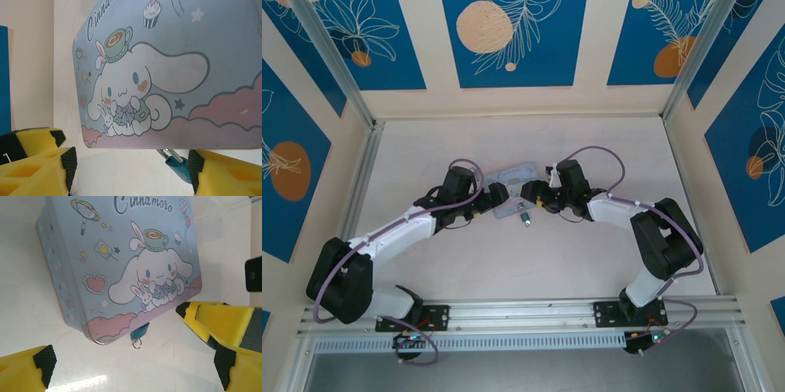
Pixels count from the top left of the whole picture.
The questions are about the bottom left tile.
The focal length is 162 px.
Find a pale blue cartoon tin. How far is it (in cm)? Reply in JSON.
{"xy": [122, 257], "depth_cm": 13.9}
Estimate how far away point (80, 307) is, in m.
0.118
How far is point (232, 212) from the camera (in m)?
0.492
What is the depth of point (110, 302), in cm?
13.1
